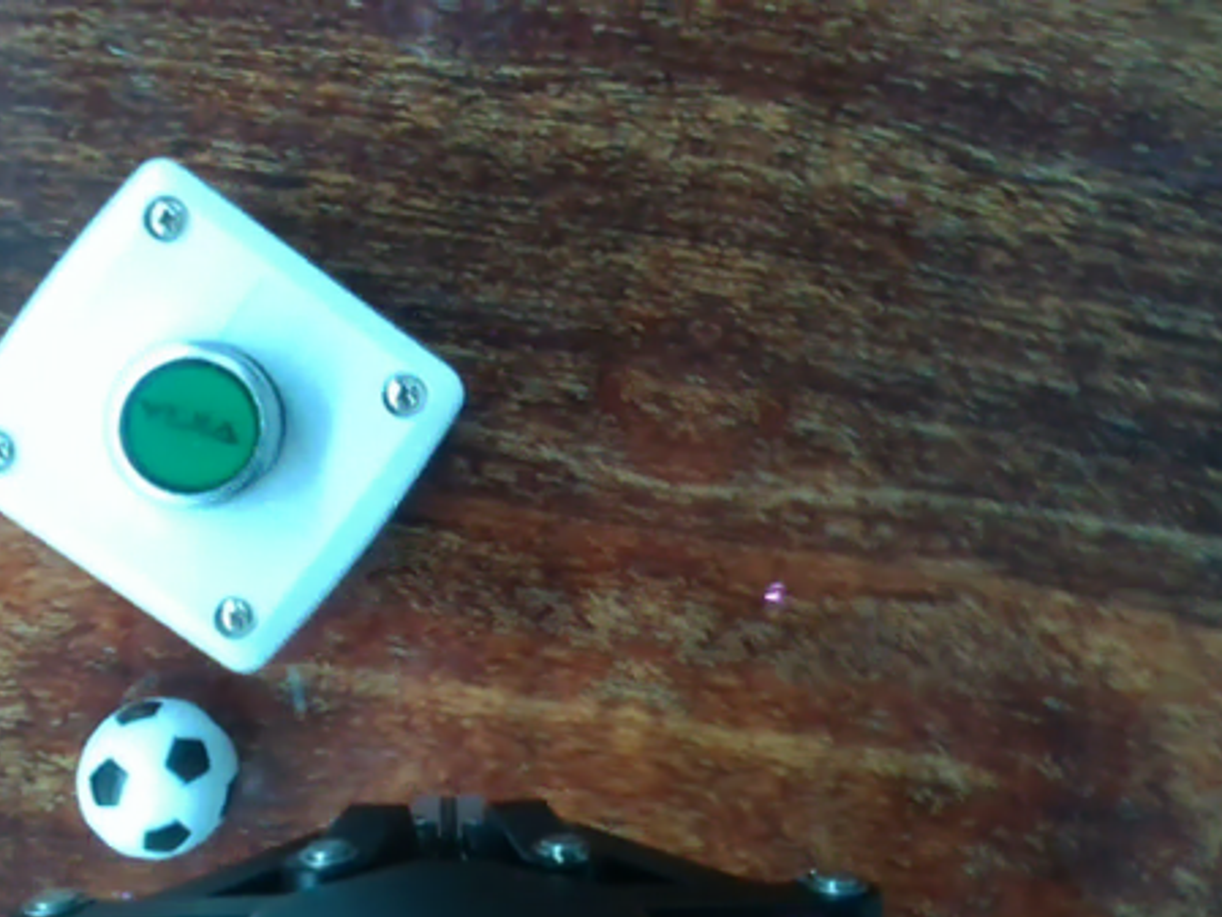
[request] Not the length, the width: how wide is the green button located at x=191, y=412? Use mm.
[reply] 23 mm
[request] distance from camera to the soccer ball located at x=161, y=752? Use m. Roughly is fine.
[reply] 0.27 m
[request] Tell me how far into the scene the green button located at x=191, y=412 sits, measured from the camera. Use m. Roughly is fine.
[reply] 0.21 m
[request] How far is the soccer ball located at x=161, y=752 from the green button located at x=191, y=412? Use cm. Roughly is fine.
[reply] 10 cm
